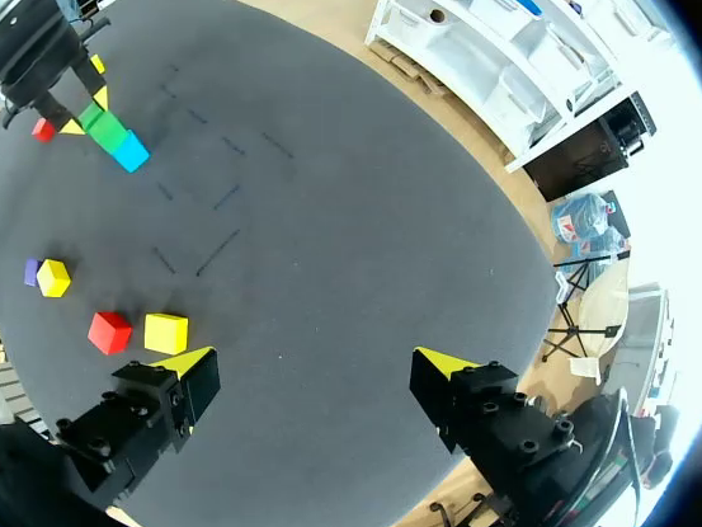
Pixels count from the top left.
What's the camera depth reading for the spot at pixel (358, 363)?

The depth of the spot at pixel (358, 363) is 239 mm.

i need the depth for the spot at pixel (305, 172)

The distance from the camera to the spot at pixel (305, 172) comes out to 250 mm.

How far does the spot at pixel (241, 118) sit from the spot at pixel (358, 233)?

The actual distance between the spot at pixel (358, 233) and the spot at pixel (241, 118) is close to 178 mm.

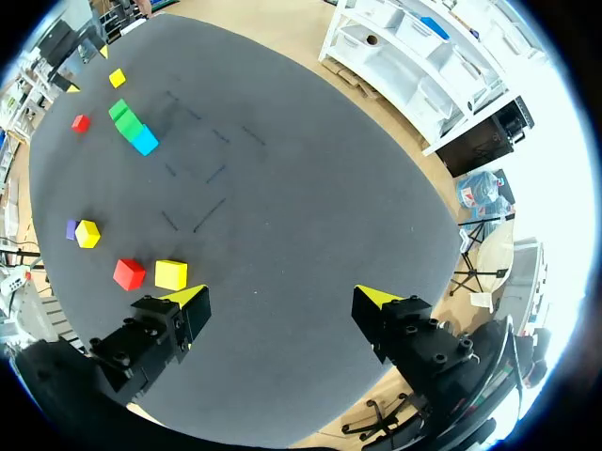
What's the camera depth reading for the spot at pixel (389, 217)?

The depth of the spot at pixel (389, 217) is 266 mm.

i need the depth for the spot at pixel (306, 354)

The distance from the camera to the spot at pixel (306, 354) comes out to 222 mm.

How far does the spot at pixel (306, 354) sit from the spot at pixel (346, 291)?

The actual distance between the spot at pixel (346, 291) and the spot at pixel (306, 354) is close to 103 mm.

